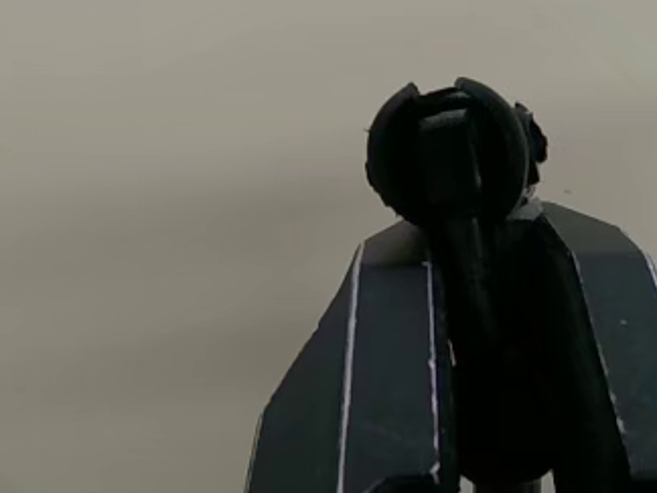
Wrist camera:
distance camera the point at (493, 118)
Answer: roughly 3.4 in
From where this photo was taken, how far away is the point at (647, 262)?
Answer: roughly 2.9 in
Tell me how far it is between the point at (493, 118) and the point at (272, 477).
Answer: roughly 1.8 in
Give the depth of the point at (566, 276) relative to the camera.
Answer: roughly 2.9 in
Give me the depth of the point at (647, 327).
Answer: roughly 2.6 in
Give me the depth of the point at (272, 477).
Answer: roughly 2.5 in
